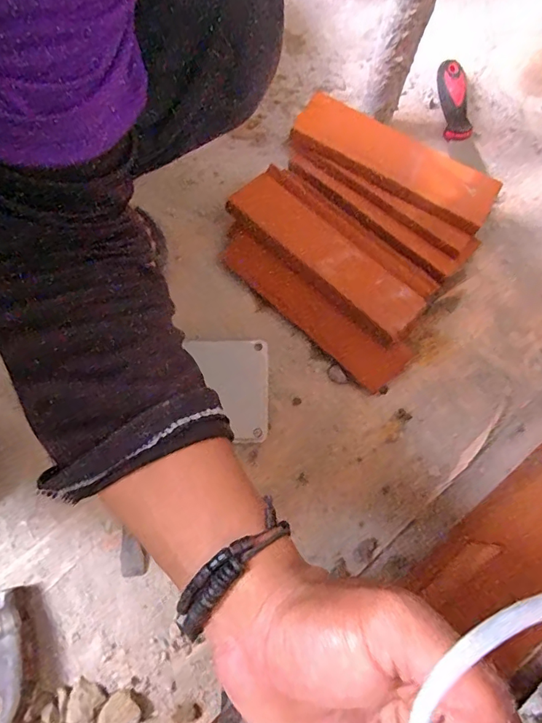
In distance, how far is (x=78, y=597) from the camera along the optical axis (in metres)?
0.449

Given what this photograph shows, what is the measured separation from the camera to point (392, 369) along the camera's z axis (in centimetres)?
46.4

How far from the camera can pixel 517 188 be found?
0.595m

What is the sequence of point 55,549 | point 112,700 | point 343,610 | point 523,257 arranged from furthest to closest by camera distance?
1. point 523,257
2. point 55,549
3. point 112,700
4. point 343,610

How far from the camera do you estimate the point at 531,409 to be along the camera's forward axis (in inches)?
20.30

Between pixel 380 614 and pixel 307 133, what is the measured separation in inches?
20.17

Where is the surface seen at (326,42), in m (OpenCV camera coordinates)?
(0.077, -0.442, 0.647)

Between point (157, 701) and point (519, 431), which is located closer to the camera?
point (157, 701)

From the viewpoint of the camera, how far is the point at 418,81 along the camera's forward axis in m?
0.635

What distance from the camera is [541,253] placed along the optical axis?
0.575 meters

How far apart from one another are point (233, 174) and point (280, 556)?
516 mm

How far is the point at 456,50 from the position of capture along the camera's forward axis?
2.167ft

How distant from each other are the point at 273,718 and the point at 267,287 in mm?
403

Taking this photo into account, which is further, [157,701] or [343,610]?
[157,701]

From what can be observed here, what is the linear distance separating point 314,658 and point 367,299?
14.34 inches

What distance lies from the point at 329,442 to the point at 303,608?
0.335 m

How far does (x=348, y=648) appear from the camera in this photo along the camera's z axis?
0.155 metres

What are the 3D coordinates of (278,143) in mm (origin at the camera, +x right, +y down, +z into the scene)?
(9, -283, 607)

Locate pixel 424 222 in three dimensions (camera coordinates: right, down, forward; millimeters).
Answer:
(169, -153, 514)

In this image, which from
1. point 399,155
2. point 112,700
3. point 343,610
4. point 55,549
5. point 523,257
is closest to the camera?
point 343,610

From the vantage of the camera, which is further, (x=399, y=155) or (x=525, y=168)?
(x=525, y=168)

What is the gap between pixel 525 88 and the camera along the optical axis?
0.641 m

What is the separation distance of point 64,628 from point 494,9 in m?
0.961
